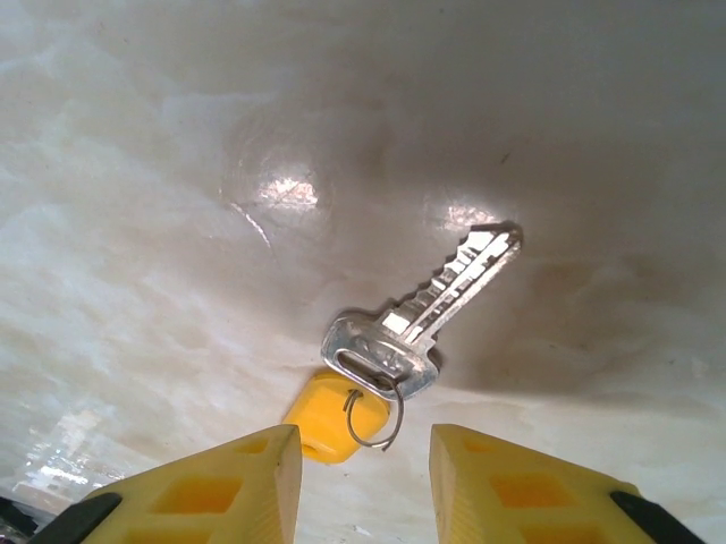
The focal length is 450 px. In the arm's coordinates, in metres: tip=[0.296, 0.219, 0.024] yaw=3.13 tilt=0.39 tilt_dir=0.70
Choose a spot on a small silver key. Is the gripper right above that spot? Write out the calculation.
Small silver key: at (437, 299)
Spot straight below the gripper: (383, 391)
Gap right in the image ≈ 0.009 m
Gap up in the image ≈ 0.030 m
Image right, in the arm's axes = (cos(yaw), sin(yaw)) = (cos(3.13), sin(3.13)) = (-1.000, 0.012)
Image up, in the arm's axes = (-sin(yaw), cos(yaw)) = (-0.012, -1.000)
Move = gap right · image right + gap up · image up = 0.009 · (-1.000, 0.012) + 0.030 · (-0.012, -1.000) = (-0.009, -0.030) m
Goal = tip + move = (0.296, 0.219) + (-0.009, -0.030) = (0.287, 0.189) m
Distance to move = √((-0.009)² + (-0.030)²) = 0.031 m
Lined up (within 0.02 m)? 0.031 ≥ 0.02, so no
